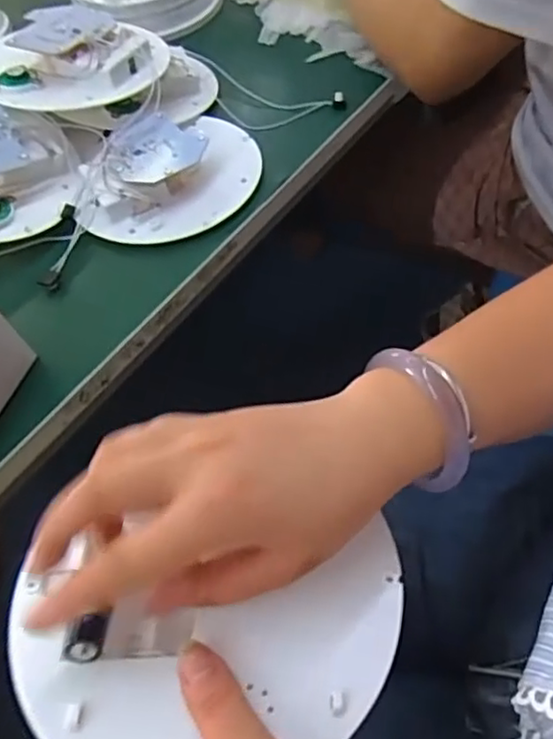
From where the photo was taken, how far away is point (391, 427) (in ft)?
0.911

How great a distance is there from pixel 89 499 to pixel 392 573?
133mm

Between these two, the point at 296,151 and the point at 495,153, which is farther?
the point at 495,153

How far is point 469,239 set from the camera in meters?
0.707

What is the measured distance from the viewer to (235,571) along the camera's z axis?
0.256m

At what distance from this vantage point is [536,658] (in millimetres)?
246

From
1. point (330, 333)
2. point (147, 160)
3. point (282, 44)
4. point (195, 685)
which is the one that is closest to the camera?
point (195, 685)

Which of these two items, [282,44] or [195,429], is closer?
[195,429]

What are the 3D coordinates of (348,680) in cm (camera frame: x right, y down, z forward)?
(3.2, 12.2, 26.2)

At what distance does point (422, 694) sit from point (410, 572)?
0.293 feet

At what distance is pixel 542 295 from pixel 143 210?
1.001 ft

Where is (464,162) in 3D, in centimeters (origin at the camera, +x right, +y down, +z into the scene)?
(22.0, -23.9, 69.5)

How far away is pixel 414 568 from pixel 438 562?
0.018 m

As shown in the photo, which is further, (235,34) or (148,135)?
(235,34)

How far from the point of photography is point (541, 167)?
0.626 meters

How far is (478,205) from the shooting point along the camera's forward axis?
27.32 inches

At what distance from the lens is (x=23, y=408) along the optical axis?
45.0 cm

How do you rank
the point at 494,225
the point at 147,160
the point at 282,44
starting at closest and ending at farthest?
the point at 147,160 < the point at 282,44 < the point at 494,225

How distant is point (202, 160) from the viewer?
0.516m

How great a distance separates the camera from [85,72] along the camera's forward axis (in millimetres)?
506

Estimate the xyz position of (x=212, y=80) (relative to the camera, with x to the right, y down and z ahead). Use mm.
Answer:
(-52, -266, 585)

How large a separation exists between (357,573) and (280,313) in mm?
829

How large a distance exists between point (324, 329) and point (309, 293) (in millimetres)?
73
